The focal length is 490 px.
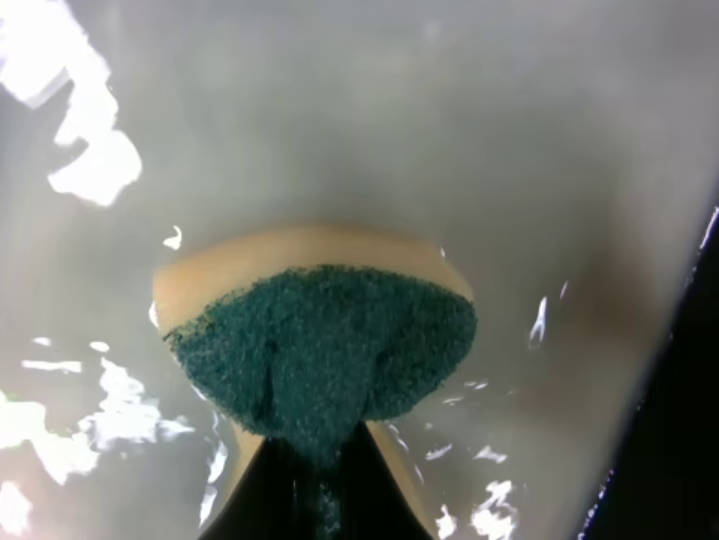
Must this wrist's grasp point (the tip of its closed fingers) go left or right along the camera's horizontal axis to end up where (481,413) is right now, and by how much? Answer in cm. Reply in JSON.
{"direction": "right", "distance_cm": 3.8}

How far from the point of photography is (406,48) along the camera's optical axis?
0.10m

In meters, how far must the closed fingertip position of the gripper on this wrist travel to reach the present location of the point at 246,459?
0.03

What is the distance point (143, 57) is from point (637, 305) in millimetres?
122

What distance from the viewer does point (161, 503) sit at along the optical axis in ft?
0.37

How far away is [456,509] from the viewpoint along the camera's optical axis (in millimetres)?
127

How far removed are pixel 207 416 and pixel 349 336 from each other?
0.154 feet

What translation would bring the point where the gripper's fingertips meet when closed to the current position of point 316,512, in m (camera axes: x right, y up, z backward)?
(0.001, -0.008, 0.011)

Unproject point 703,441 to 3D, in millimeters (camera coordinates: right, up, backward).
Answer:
(75, -37, -111)

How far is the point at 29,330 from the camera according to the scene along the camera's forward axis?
9.6cm

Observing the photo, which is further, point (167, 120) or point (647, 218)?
point (647, 218)

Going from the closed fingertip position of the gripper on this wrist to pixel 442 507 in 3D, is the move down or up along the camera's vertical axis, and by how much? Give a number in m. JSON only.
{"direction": "down", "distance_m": 0.027}

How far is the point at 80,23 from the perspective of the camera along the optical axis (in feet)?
0.28

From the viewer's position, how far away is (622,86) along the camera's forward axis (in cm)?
10.7

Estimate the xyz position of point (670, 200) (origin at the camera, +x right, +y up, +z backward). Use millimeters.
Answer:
(71, 16, -116)

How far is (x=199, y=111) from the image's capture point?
0.304 ft

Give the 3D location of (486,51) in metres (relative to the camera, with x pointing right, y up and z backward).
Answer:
(0.025, 0.044, -0.100)

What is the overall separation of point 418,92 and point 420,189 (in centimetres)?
2.0

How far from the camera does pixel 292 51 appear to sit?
0.306 ft

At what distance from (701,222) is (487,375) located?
0.199 ft

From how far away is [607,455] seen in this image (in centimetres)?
13.0

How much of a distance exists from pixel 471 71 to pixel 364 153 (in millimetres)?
27

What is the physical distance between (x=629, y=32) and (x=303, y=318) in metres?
0.09

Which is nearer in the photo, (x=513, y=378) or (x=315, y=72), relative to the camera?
(x=315, y=72)
